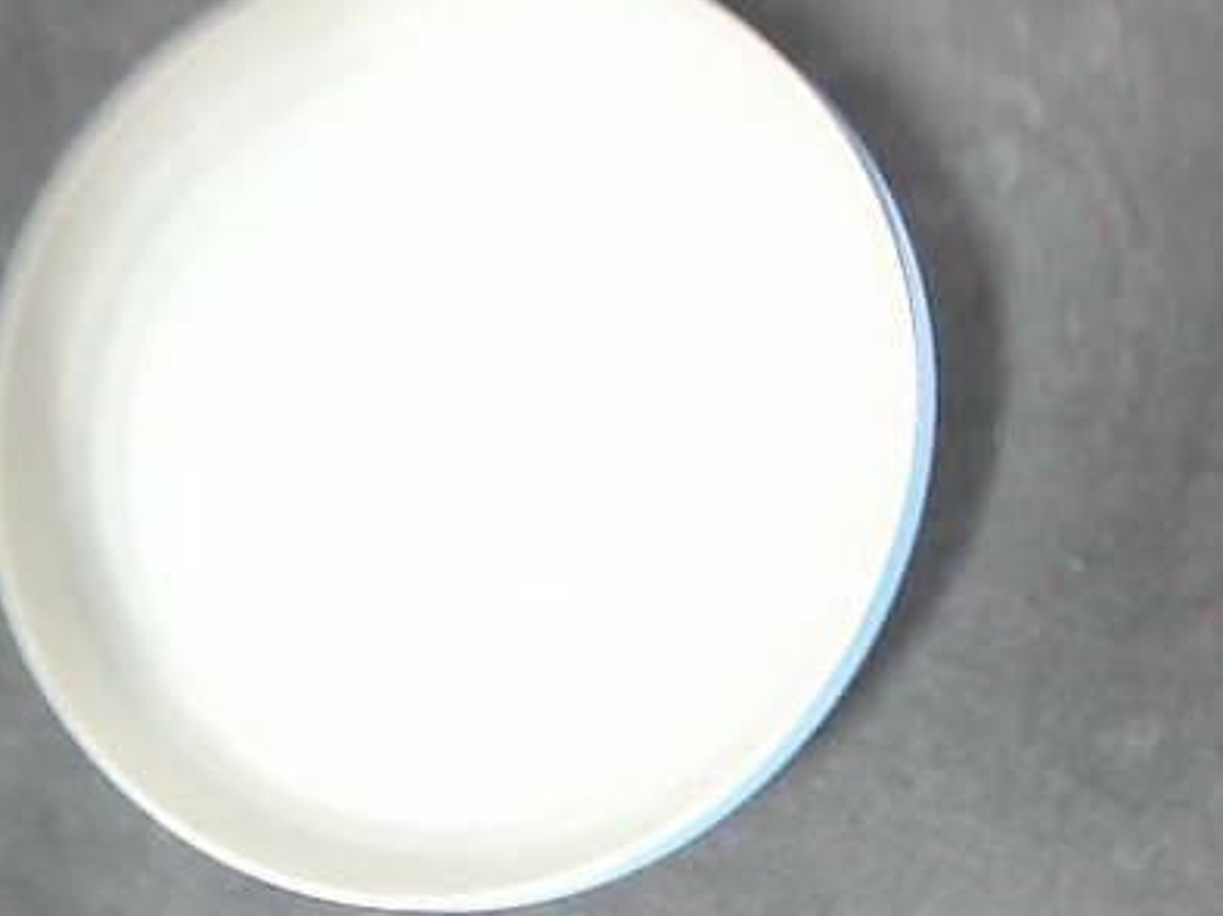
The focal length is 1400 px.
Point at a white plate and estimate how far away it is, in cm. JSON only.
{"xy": [454, 405], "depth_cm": 31.8}
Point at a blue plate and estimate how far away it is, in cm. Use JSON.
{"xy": [889, 563], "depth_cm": 26.2}
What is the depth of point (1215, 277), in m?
0.268
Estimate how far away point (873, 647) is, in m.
0.288
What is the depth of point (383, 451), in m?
0.321
